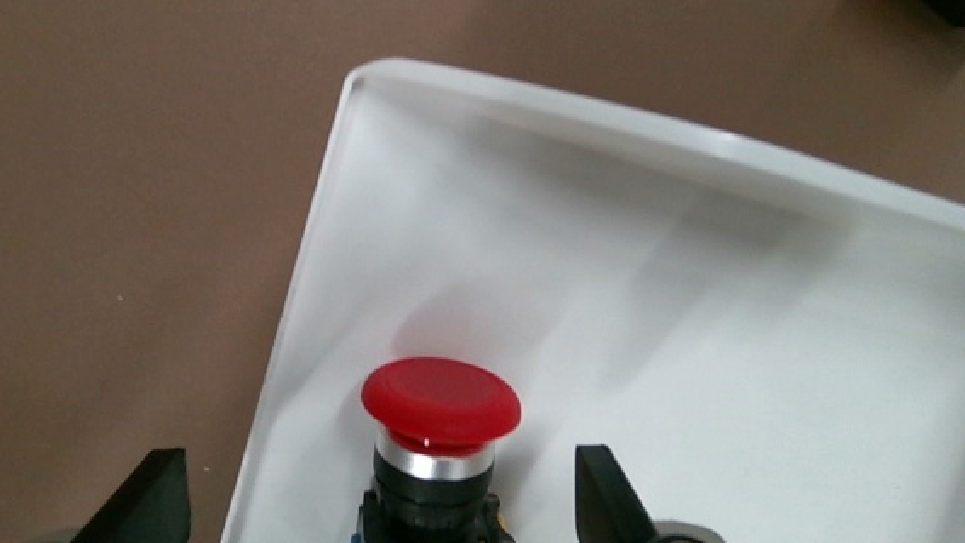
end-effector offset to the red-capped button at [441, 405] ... 0.6 inches right / 0.5 inches up / 0.0 inches back
